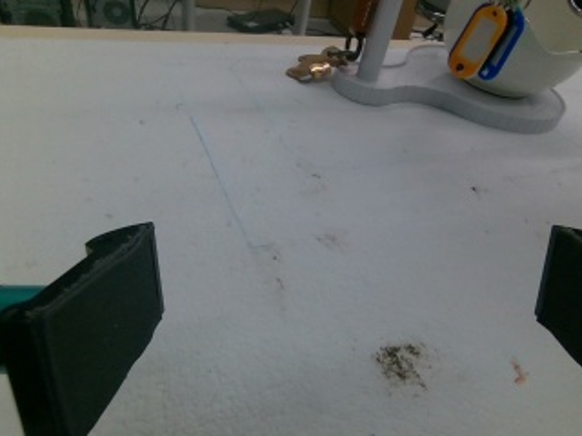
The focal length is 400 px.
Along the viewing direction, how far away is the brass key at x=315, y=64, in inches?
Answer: It's roughly 14.1 inches from the lens.
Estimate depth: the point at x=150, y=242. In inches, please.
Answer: The point at x=150, y=242 sits about 3.4 inches away.
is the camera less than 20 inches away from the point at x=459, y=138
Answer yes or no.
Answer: yes
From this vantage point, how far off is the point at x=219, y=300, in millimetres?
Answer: Around 178 millimetres.
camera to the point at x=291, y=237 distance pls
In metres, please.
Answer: Estimated at 0.213 metres.
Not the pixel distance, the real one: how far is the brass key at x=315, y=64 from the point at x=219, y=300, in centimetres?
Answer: Looks like 25.9 centimetres.
